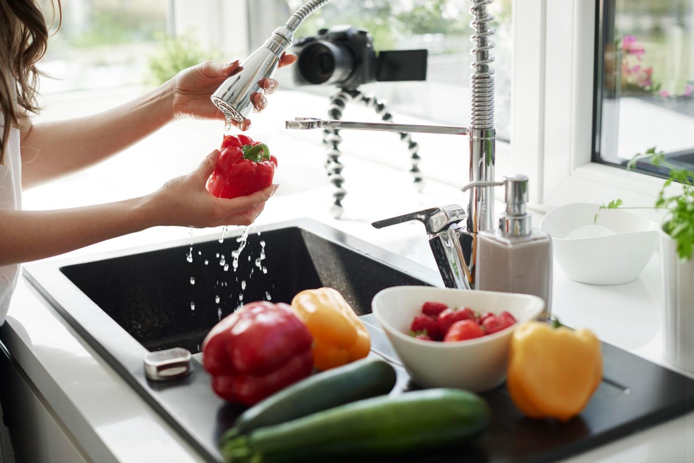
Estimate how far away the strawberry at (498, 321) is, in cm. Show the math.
Edges: (482, 329), (513, 316)
Real size ≈ 3.2 cm
Size in the image = sqrt((513 - 482)^2 + (329 - 316)^2) = 34 px
Focal length ≈ 780 px
Depth = focal length * real size / size in the image = 780 * 3.2 / 34 = 73.4 cm
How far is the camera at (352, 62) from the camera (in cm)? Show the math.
Edges: (294, 52), (427, 52)
Real size ≈ 27.2 cm
Size in the image = 427 - 294 = 133 px
Depth = focal length * real size / size in the image = 780 * 27.2 / 133 = 159.5 cm
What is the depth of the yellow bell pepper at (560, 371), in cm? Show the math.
Edges: (544, 322), (544, 418)
Real size ≈ 8.5 cm
Size in the image = 418 - 322 = 96 px
Depth = focal length * real size / size in the image = 780 * 8.5 / 96 = 69.1 cm
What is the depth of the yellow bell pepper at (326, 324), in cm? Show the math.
Edges: (318, 288), (347, 363)
Real size ≈ 8.6 cm
Size in the image = sqrt((347 - 318)^2 + (363 - 288)^2) = 80 px
Depth = focal length * real size / size in the image = 780 * 8.6 / 80 = 83.8 cm
